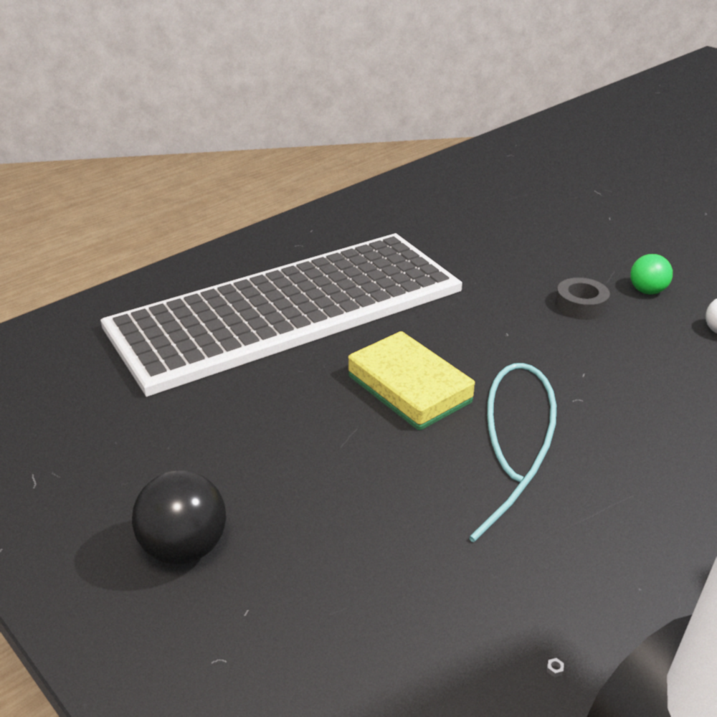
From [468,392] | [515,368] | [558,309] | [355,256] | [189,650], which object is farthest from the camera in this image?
[355,256]

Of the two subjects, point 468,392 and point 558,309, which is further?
point 558,309

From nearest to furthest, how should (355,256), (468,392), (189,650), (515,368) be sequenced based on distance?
(189,650) < (468,392) < (515,368) < (355,256)

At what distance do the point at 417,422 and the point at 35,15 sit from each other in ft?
9.438

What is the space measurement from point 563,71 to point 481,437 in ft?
10.025

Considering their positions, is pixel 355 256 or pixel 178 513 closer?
pixel 178 513

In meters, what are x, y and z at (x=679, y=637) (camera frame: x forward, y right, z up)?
(0.377, 0.142, -0.124)

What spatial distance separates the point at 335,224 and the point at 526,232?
0.236m

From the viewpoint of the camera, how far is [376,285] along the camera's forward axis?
905mm

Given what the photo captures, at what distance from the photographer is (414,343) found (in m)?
0.805

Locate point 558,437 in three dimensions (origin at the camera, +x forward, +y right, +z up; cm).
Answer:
(73.5, 17.3, -6.9)

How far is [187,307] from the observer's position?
871 mm

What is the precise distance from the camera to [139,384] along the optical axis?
78.8 cm

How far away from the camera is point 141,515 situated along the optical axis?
589 mm

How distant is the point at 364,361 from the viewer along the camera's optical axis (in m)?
0.783

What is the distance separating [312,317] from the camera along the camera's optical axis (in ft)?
2.805

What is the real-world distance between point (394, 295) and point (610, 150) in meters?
0.542

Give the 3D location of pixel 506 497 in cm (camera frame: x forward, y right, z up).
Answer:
(67.7, 11.8, -11.1)

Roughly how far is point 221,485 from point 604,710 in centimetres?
38.4

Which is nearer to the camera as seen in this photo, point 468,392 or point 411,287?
point 468,392

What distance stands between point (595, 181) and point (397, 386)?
1.854 ft

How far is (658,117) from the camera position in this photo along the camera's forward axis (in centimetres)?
135.4

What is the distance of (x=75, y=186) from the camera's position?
3.147 metres
